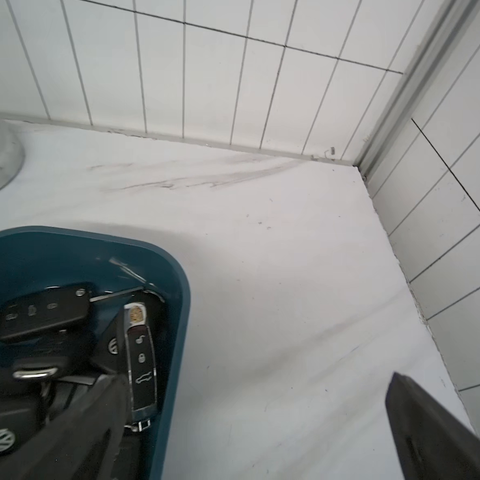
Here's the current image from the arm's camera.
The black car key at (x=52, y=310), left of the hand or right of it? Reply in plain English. To bring the tool in line with the black car key at (x=52, y=310), nudge it left.
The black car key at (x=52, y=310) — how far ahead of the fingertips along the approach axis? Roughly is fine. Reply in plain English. The forward offset of the black car key at (x=52, y=310) from the gripper's fingertips along the gripper's axis is 11 centimeters.
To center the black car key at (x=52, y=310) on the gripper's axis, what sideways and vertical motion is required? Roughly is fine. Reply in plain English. The alignment correction needed for the black car key at (x=52, y=310) in gripper coordinates is 17 centimeters left and 6 centimeters down.
